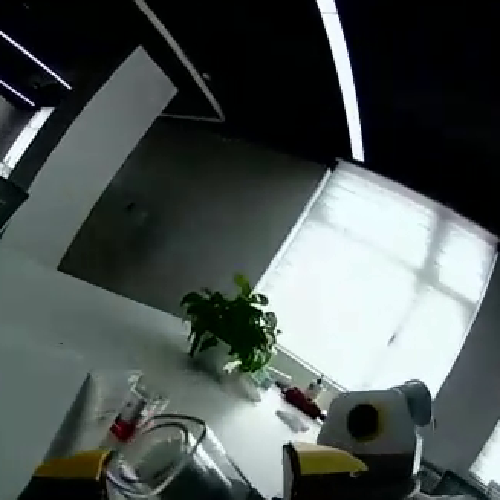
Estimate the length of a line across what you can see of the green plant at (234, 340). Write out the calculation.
True size ≈ 32.1 cm
Edge pixels: (216, 291), (246, 371)
Size in pixels = √((246 - 216)² + (371 - 291)²) = 85 px
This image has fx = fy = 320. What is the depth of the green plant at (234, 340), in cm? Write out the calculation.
Distance = focal length · true size / size in pixels = 320 · 32.1 / 85 = 120.8 cm
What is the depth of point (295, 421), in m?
1.180
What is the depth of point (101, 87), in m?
2.320
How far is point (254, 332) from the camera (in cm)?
114.3
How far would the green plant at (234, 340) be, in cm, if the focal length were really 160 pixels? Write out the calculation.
Distance = focal length · true size / size in pixels = 160 · 32.1 / 85 = 60.4 cm
